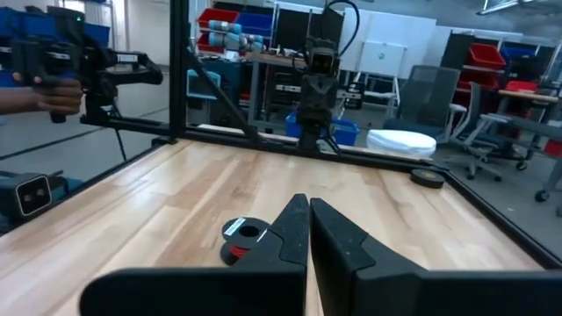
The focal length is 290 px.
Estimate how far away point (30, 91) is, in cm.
54.2
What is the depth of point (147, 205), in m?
0.44
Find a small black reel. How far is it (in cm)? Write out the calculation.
Position in the image: (244, 229)
Edge pixels: (220, 254), (255, 219)
Apparent size = √((255 − 220)² + (254 − 219)²) = 49 px
Actual size ≈ 6.3 cm
Depth = focal length × actual size / apparent size = 290 × 6.3 / 49 = 37.3 cm
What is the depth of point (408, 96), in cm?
302.0
